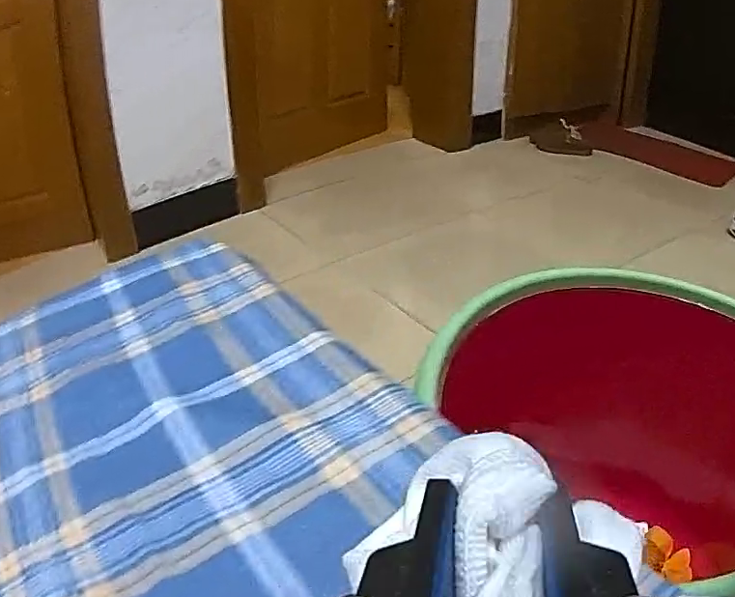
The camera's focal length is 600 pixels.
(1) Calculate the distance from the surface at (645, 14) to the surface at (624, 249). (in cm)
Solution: 157.0 cm.
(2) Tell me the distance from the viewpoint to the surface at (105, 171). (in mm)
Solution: 1575 mm.
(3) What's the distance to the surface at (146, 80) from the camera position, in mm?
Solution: 1508 mm.
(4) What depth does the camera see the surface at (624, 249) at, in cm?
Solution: 153.9 cm.
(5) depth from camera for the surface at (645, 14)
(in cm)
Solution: 235.3 cm.
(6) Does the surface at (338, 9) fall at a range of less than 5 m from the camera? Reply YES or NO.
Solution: YES.
